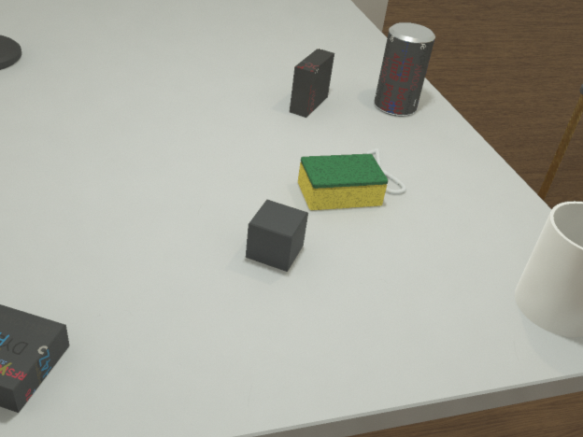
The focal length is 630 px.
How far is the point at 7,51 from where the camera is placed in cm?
92.8

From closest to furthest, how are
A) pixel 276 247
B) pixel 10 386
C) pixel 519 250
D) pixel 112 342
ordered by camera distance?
pixel 10 386
pixel 112 342
pixel 276 247
pixel 519 250

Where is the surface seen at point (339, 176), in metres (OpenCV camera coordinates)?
(0.056, -0.049, 0.723)

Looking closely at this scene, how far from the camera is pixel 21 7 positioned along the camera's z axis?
3.643 feet

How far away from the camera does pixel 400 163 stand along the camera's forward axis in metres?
0.832

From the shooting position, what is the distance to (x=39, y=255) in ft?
2.041

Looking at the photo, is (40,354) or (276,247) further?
(276,247)

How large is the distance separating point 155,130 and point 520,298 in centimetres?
50.0

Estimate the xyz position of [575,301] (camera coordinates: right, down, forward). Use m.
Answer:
(0.265, 0.077, 0.585)

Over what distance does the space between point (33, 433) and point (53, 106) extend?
511 millimetres

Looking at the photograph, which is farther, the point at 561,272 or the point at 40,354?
the point at 561,272

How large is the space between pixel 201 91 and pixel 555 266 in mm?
567

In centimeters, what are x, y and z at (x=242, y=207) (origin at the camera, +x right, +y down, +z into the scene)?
(-5.7, -1.2, 71.9)

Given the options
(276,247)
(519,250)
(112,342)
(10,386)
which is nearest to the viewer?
(10,386)

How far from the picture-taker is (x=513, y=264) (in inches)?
27.19

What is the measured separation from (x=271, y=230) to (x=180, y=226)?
0.390ft

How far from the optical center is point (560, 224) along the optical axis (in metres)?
0.627

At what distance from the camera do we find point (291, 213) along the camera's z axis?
64.2 centimetres

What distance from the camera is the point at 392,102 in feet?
3.021

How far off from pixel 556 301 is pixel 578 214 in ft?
0.306

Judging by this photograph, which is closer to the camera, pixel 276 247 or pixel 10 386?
pixel 10 386

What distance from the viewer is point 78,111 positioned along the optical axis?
849mm

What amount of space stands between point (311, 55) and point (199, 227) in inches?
13.85
